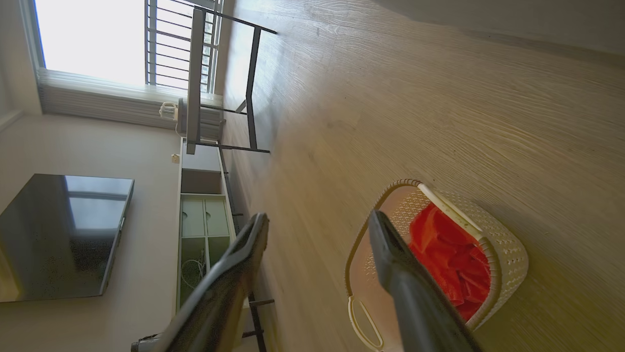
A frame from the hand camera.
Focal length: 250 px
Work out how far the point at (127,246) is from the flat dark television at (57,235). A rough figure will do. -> about 0.4 m
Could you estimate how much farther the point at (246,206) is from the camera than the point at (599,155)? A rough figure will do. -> about 1.7 m
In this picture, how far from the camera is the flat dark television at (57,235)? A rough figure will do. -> about 1.6 m
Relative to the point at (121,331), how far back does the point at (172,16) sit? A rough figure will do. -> about 1.6 m
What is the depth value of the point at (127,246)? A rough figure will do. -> about 1.8 m
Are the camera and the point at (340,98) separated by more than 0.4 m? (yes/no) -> yes
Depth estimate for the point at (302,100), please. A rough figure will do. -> about 1.2 m
